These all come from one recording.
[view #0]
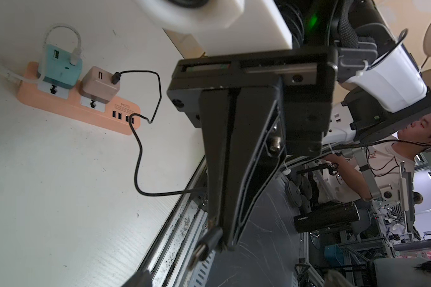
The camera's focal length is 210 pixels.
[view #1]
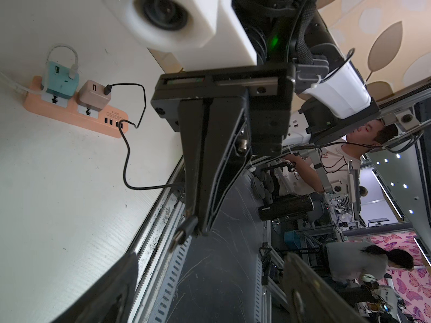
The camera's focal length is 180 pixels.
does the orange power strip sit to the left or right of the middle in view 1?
left
